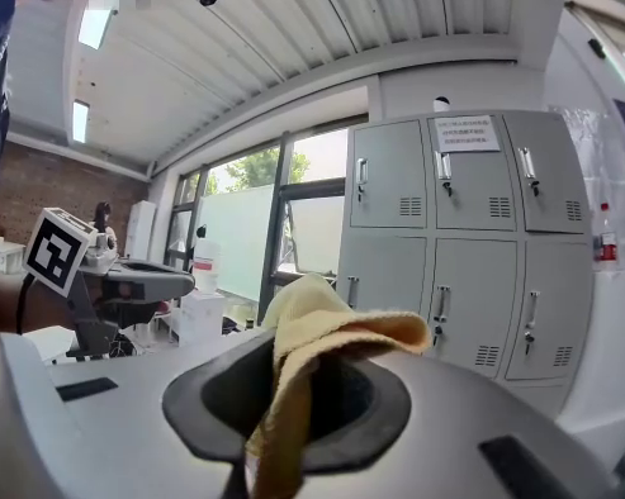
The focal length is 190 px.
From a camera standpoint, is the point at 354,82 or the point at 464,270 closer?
the point at 464,270

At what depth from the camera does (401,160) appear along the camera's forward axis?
0.625 meters

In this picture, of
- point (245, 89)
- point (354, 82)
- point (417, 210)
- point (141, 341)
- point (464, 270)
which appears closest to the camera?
point (464, 270)

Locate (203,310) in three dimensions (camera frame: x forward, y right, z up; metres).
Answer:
(1.443, -0.909, -0.538)

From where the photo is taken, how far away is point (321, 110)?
1.509 m

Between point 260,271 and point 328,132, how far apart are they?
1600mm

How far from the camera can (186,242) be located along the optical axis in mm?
2675

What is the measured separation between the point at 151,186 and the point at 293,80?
3.945 m

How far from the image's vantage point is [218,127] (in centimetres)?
189.8

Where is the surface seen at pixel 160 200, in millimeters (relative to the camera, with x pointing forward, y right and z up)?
(2884, -2857, 884)

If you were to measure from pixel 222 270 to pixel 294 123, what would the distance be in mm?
1930

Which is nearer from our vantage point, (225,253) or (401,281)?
(401,281)

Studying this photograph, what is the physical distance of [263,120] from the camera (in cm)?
167.6

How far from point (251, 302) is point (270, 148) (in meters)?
1.784

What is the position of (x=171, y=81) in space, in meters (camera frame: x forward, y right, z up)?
(1.254, -1.456, 1.764)

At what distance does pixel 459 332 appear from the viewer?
493 millimetres

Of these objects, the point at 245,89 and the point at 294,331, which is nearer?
the point at 294,331

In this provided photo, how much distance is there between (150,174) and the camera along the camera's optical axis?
3162 millimetres

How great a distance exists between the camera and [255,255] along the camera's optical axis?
2011 millimetres

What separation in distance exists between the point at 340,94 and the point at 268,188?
3.882 ft

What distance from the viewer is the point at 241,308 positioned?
2.068 metres

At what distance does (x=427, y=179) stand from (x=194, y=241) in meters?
3.029

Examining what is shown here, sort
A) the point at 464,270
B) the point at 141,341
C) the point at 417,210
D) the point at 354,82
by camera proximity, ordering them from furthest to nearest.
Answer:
the point at 141,341 > the point at 354,82 > the point at 417,210 > the point at 464,270
